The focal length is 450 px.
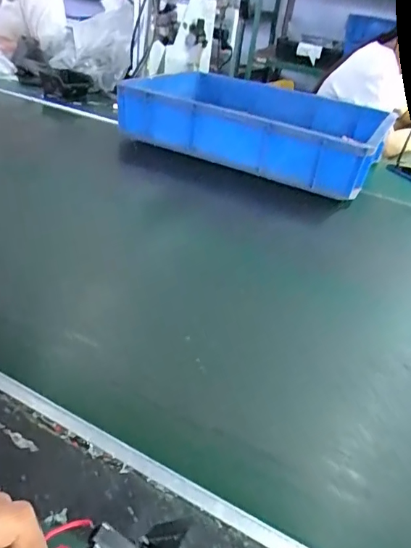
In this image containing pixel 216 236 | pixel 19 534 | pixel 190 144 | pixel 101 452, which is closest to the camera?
pixel 19 534

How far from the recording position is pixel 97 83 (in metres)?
1.345

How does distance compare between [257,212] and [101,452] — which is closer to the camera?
[101,452]

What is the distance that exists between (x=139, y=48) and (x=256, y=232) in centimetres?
67.4

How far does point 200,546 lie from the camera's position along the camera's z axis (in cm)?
33.3

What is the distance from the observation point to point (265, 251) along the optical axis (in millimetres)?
1163

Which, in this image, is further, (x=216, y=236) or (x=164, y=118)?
(x=216, y=236)

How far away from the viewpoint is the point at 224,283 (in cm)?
126.1

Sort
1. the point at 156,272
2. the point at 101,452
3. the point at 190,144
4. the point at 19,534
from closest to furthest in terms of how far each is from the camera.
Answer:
the point at 19,534, the point at 101,452, the point at 190,144, the point at 156,272

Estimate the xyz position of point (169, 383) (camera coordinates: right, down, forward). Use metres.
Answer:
(-0.110, 0.338, 1.403)

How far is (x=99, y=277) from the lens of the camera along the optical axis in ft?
4.829

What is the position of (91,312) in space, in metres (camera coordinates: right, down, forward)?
(-0.367, 0.122, 1.456)

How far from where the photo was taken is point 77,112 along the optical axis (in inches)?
52.91

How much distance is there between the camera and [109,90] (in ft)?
4.591

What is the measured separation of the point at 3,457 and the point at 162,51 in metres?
1.453

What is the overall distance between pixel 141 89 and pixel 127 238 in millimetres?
474

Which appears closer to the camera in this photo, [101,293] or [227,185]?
[227,185]

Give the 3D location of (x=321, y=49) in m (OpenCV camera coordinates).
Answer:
(0.628, -1.214, 2.441)

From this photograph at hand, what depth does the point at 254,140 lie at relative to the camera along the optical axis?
94.5 centimetres

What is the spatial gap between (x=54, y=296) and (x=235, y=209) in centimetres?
71.8

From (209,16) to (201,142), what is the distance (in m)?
0.830

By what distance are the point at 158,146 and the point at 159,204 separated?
0.561 feet

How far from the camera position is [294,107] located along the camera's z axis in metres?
1.208
